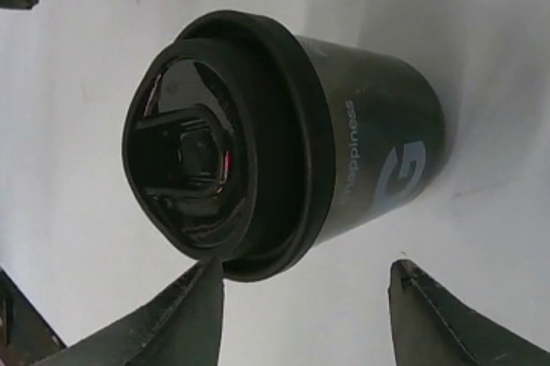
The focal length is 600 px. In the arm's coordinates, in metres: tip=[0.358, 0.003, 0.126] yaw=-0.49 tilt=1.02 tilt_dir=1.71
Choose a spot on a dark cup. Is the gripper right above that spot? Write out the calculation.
Dark cup: at (271, 138)
Going straight down, the gripper lands at: (513, 216)
Offset right in the image ~ -0.027 m
Offset up in the image ~ 0.032 m
Image right, in the arm's axes = (cos(yaw), sin(yaw)) = (cos(-0.49), sin(-0.49)) = (0.882, -0.471)
Image up, in the arm's axes = (-sin(yaw), cos(yaw)) = (0.471, 0.882)
Move = offset right * image right + offset up * image up = -0.027 * (0.882, -0.471) + 0.032 * (0.471, 0.882) = (-0.009, 0.041) m
Target = tip + move = (0.358, 0.003) + (-0.009, 0.041) = (0.349, 0.044) m
Length of the move = sqrt((-0.009)**2 + 0.041**2) = 0.042 m
Lined up (within 0.02 m)? 0.042 >= 0.02, so no
